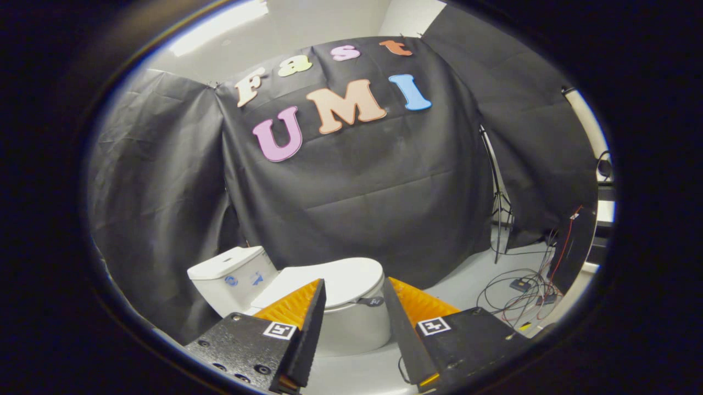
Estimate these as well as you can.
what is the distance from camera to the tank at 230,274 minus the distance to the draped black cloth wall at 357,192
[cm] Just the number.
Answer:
-43.8
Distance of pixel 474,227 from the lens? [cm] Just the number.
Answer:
90.5
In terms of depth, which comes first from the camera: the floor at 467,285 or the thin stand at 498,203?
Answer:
floor
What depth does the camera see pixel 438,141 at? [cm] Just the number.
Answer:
76.9
